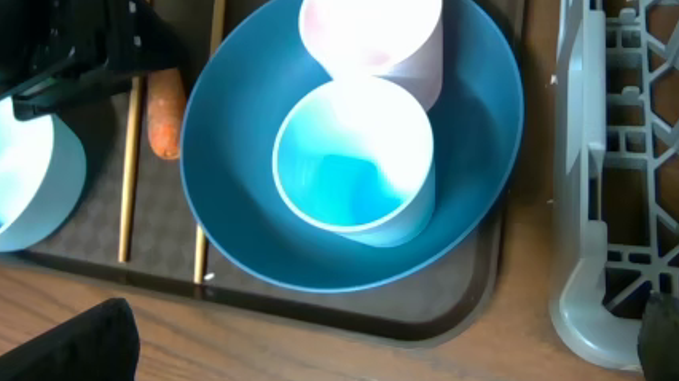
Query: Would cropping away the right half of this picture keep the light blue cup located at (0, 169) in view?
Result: yes
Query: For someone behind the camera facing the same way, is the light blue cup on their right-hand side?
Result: no
